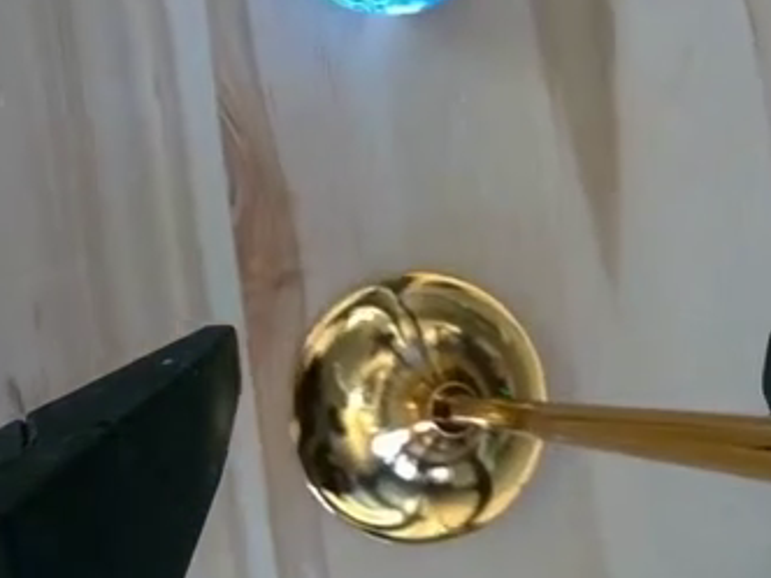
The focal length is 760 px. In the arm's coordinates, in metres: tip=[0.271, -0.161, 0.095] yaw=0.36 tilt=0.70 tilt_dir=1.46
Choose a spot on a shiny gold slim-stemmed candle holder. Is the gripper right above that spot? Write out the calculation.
Shiny gold slim-stemmed candle holder: pixel (419, 407)
Where the gripper would land: (361, 401)
Offset right in the image ~ 0.012 m
Offset up in the image ~ -0.001 m
Image right, in the arm's axes = (cos(yaw), sin(yaw)) = (cos(0.36), sin(0.36)) = (0.936, 0.352)
Image up, in the arm's axes = (-sin(yaw), cos(yaw)) = (-0.352, 0.936)
Move = offset right * image right + offset up * image up = 0.012 * (0.936, 0.352) + (-0.001) * (-0.352, 0.936) = (0.012, 0.003) m
Goal = tip + move = (0.271, -0.161) + (0.012, 0.003) = (0.283, -0.158) m
Distance to move = sqrt(0.012**2 + 0.003**2) = 0.012 m
Lined up (within 0.02 m)? 0.012 < 0.02, so yes
